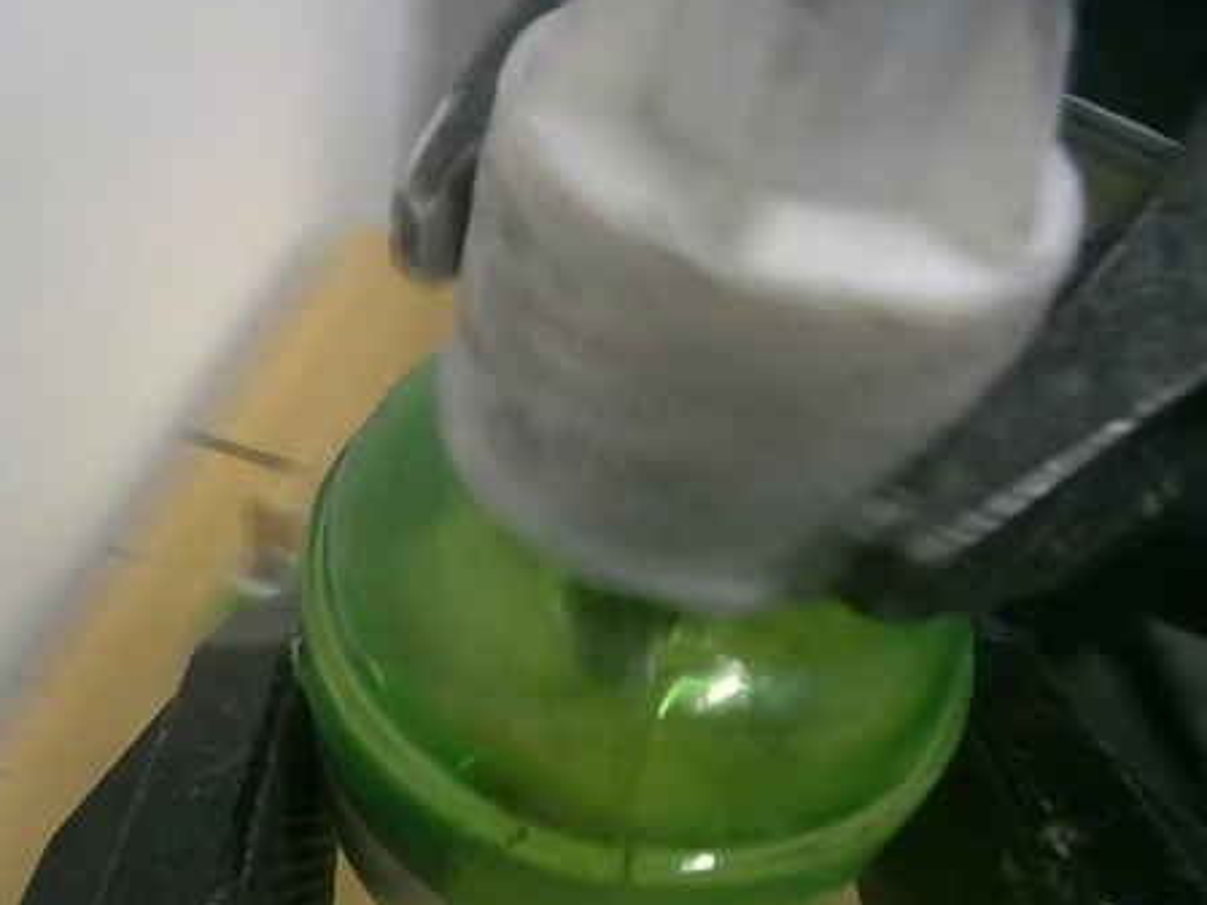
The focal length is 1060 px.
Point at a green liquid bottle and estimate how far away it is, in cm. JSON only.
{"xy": [607, 793], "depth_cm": 5.7}
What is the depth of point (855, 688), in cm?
6.0
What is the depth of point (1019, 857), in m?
0.060
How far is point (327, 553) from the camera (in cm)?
6.4
